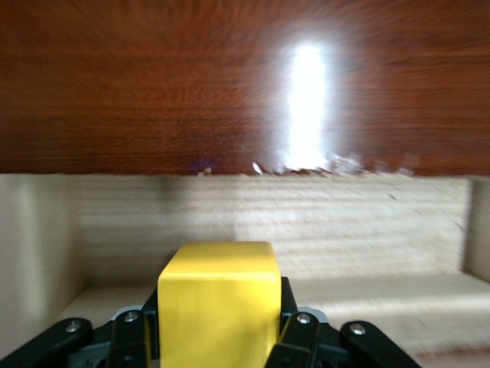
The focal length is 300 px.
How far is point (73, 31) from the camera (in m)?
0.115
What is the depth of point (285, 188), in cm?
21.8
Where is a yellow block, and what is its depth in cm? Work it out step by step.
Location: (220, 287)
Opposite edges: (158, 305), (280, 305)
Size in pixels = 280 - 158 = 122 px
True size: about 5.0 cm
Depth = focal length * true size / size in pixels = 300 * 5.0 / 122 = 12.3 cm
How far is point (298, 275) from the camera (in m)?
0.226
